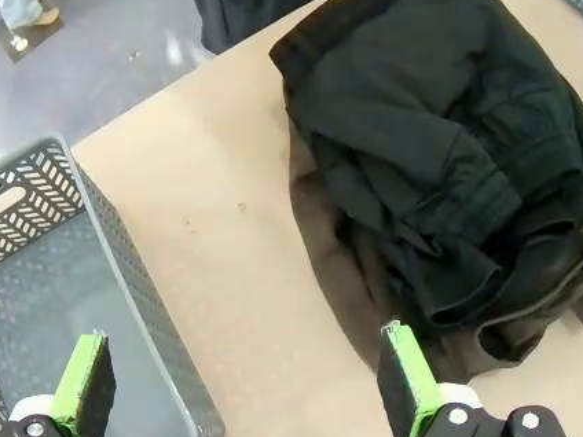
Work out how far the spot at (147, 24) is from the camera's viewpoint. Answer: 180.9 centimeters
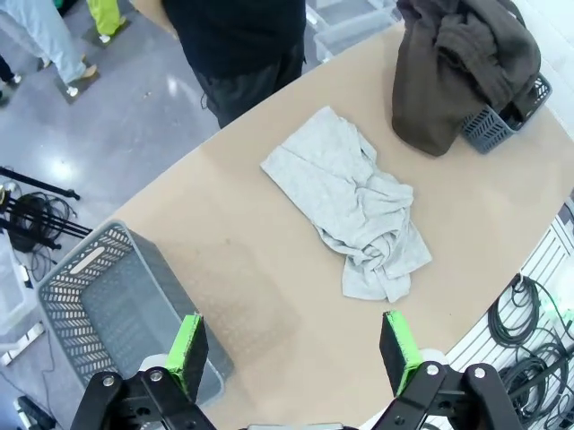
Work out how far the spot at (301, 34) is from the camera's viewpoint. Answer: 74.8 centimeters
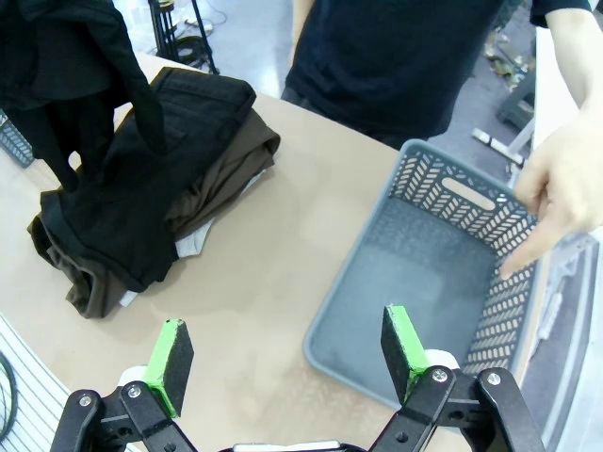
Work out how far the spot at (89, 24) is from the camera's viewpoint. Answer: 17.0 centimeters
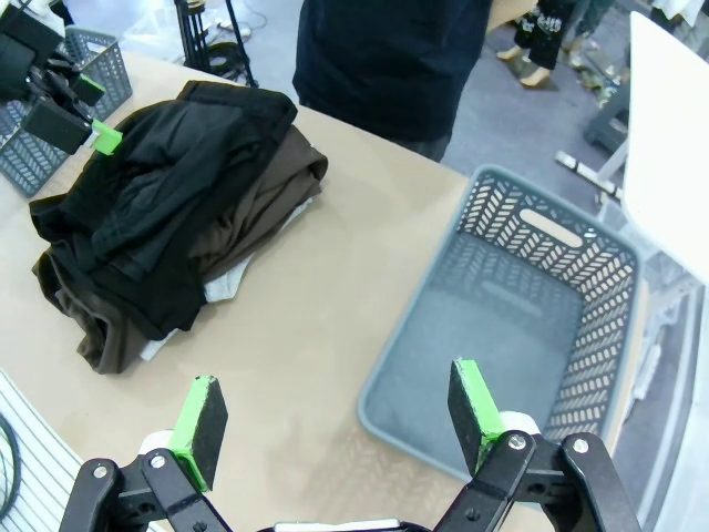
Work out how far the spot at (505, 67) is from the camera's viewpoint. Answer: 207.7 centimeters
